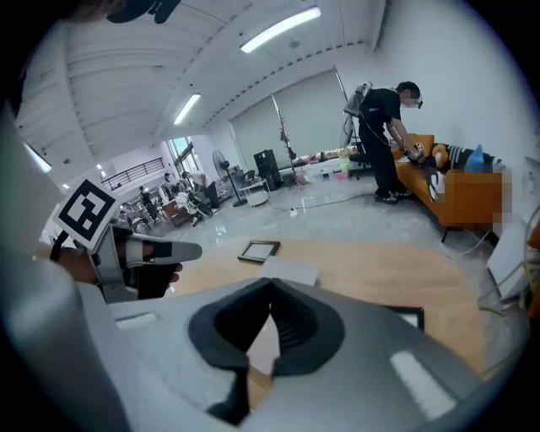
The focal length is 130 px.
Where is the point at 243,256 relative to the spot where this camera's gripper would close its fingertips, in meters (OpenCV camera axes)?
(-0.100, 0.100, 0.362)

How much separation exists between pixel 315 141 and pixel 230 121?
275.4 cm

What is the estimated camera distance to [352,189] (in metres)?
1.77

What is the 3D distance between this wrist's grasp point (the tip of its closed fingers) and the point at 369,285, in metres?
0.29

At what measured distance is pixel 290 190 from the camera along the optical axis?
8.858ft

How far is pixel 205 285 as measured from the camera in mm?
390

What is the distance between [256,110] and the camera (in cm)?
289.4

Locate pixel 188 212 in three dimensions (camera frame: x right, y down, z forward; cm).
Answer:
(-195.7, -10.2, 268.2)

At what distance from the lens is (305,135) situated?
9.140 feet

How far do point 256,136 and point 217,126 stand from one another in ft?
4.89

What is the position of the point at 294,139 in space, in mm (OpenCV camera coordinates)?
(600, -2006, 2960)

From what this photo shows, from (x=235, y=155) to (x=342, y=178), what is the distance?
3.31 meters

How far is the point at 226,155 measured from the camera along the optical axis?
401.2 cm

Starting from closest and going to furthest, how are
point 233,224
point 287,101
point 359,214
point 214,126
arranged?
point 359,214 → point 233,224 → point 287,101 → point 214,126

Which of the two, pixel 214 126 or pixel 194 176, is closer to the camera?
pixel 194 176

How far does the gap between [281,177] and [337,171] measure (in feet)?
5.17

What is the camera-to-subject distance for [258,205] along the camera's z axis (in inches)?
97.21

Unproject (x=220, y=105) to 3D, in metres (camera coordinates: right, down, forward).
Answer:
(-1.422, -3.150, 2.726)

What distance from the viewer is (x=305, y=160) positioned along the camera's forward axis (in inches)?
122.49

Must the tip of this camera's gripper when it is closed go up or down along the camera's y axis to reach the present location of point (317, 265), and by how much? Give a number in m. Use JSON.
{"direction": "down", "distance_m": 0.088}

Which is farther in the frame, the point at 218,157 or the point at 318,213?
the point at 218,157

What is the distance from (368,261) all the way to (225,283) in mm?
439

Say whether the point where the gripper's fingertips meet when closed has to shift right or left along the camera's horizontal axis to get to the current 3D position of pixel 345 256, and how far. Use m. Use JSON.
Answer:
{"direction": "right", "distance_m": 0.226}

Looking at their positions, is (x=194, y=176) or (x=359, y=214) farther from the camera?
(x=194, y=176)

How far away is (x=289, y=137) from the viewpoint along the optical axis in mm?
2988

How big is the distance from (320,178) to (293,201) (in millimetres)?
1252

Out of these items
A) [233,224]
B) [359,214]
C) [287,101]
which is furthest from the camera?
[287,101]
